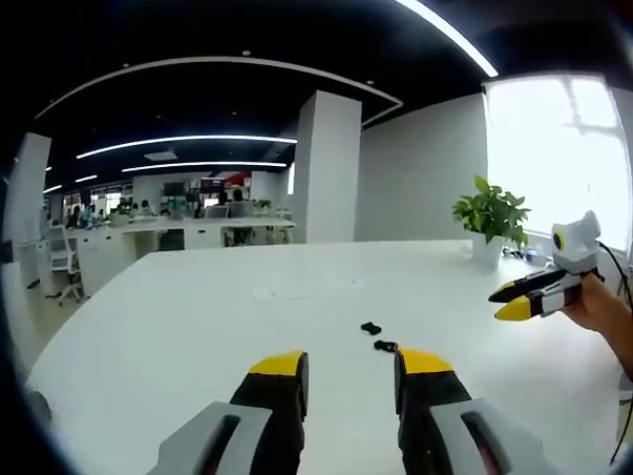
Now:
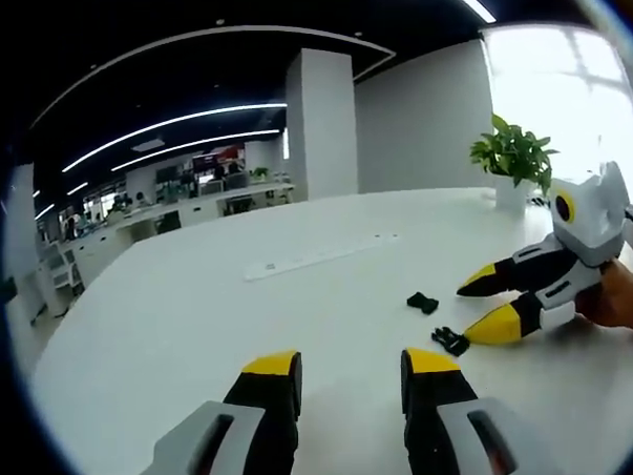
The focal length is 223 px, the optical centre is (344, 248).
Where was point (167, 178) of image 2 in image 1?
[174, 192]
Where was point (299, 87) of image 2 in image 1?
[310, 127]
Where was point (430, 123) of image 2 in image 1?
[428, 174]
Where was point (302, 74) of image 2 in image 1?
[315, 114]
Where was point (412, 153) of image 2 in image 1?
[408, 203]
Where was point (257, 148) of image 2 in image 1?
[263, 179]
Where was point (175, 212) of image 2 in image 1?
[180, 230]
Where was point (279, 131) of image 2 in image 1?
[286, 166]
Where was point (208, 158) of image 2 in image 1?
[216, 181]
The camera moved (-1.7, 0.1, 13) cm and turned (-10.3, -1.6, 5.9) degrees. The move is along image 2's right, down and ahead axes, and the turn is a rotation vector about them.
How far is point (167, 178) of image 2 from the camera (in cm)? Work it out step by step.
Same point in image 1: (174, 192)
Lens distortion: too large to triangulate
Depth by eye ~ 312.6 cm
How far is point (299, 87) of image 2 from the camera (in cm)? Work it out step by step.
Same point in image 1: (310, 127)
Lens distortion: too large to triangulate
Depth by eye ~ 213.3 cm
